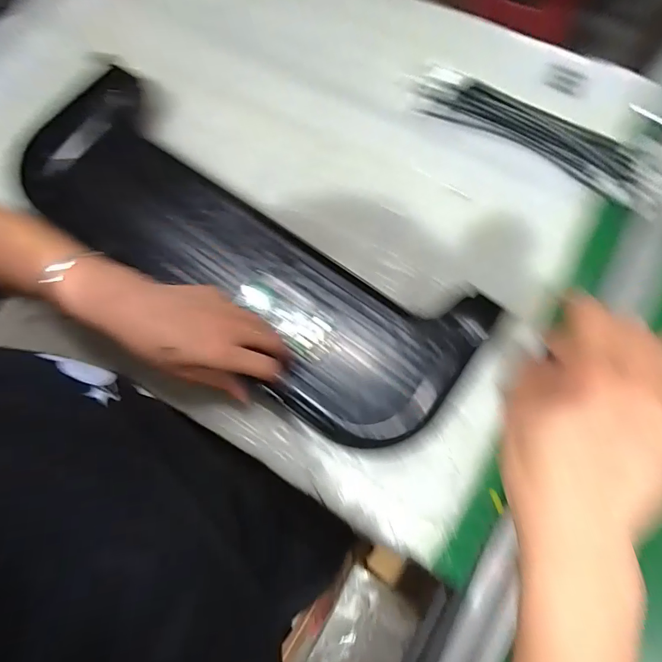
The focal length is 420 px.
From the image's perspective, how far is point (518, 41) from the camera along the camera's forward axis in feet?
1.647

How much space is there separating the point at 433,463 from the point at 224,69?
51.5 cm

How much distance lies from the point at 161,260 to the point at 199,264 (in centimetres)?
3.9

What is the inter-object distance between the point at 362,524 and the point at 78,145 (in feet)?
1.587

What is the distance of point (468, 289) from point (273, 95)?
1.088ft

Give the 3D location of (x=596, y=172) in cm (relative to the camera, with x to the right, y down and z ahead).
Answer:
(28.7, -17.1, 45.0)

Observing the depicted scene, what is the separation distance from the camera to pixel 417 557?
1.171ft

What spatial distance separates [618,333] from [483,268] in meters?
0.232

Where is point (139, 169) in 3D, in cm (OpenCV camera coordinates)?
(-20.3, -17.1, 44.2)

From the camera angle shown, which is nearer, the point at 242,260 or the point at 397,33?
the point at 242,260

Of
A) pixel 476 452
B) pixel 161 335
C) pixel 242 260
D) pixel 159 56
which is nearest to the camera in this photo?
pixel 161 335

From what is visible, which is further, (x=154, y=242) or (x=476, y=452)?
(x=154, y=242)

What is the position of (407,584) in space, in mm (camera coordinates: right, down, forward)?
(137, 453, 744)

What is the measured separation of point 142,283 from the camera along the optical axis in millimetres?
318

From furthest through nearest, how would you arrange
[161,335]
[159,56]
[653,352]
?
[159,56], [161,335], [653,352]

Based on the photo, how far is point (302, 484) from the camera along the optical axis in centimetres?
37.6

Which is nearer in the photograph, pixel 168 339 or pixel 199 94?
pixel 168 339

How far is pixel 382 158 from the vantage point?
1.538 feet

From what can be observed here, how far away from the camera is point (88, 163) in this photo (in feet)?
1.461

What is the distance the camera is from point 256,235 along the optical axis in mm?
425

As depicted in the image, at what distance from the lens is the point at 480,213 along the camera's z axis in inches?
17.64

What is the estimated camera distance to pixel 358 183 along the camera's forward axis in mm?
459

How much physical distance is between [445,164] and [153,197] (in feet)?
1.042
